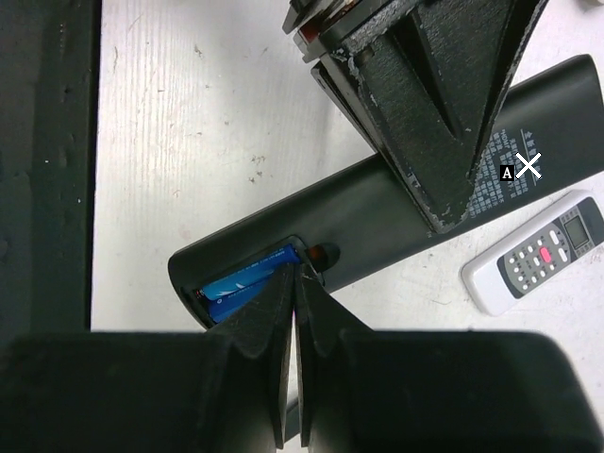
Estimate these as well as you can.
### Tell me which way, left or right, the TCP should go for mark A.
Right.

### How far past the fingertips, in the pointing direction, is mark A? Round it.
1 inch.

